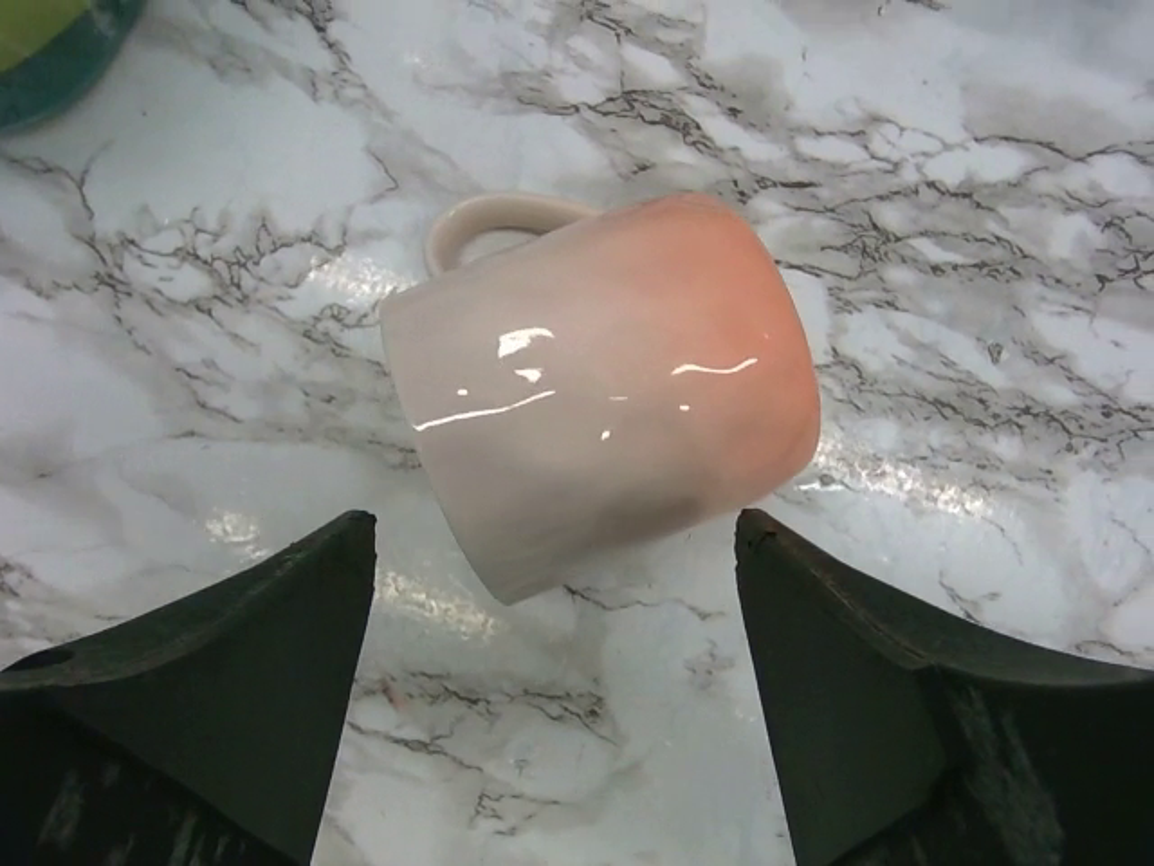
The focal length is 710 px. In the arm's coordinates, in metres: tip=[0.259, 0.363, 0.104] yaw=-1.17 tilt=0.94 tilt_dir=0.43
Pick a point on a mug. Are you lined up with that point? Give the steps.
Mug: pixel (606, 383)
Going straight down, the gripper lands at: (555, 529)
Error right in the image ≈ 0.012 m
Error up in the image ≈ 0.030 m
Image right, in the arm's axes = (cos(yaw), sin(yaw)) = (cos(-1.17), sin(-1.17)) = (0.390, -0.921)
Image up, in the arm's axes = (-sin(yaw), cos(yaw)) = (0.921, 0.390)
Move = error right × image right + error up × image up = 0.012 × (0.390, -0.921) + 0.030 × (0.921, 0.390) = (0.032, 0.001) m
New position = tip + move = (0.259, 0.363) + (0.032, 0.001) = (0.291, 0.364) m
Length of the move = √(0.032² + 0.001²) = 0.032 m
Lined up (within 0.02 m)? 0.032 ≥ 0.02, so no
